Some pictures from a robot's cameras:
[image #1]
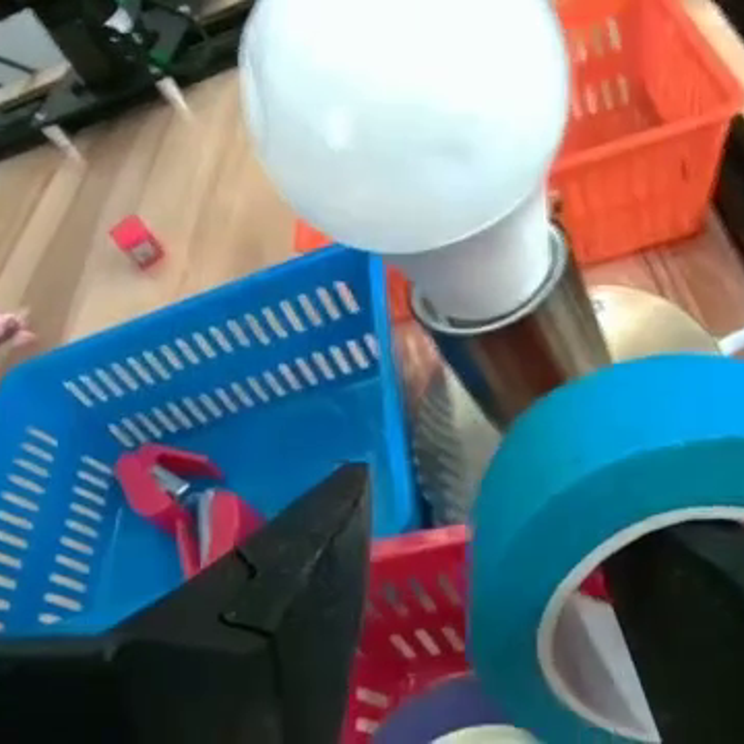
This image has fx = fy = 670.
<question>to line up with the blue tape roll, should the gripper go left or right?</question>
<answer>right</answer>
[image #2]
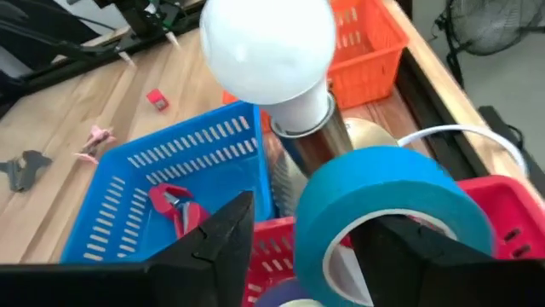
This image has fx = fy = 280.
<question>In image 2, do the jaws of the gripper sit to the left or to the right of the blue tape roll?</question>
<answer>left</answer>
